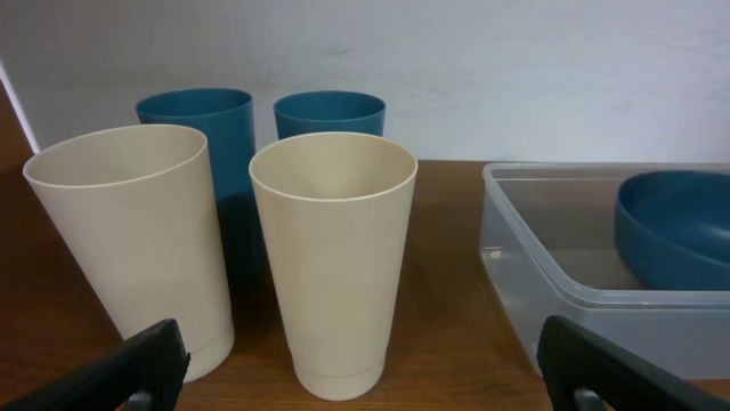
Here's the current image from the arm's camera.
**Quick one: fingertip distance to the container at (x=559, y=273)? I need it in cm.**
~19.2cm

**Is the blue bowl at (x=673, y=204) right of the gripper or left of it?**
right

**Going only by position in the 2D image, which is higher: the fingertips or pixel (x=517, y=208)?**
pixel (x=517, y=208)

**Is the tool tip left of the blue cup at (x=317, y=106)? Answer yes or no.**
no

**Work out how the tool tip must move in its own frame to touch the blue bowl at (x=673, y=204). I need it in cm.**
right: 31.2cm / down: 9.0cm / forward: 26.5cm

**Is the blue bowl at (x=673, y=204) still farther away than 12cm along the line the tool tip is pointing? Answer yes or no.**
yes

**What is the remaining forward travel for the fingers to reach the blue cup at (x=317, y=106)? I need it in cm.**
~26.4cm

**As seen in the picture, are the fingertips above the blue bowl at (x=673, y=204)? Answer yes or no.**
no

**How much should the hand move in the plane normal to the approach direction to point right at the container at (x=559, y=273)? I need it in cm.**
right: 12.6cm / down: 7.2cm

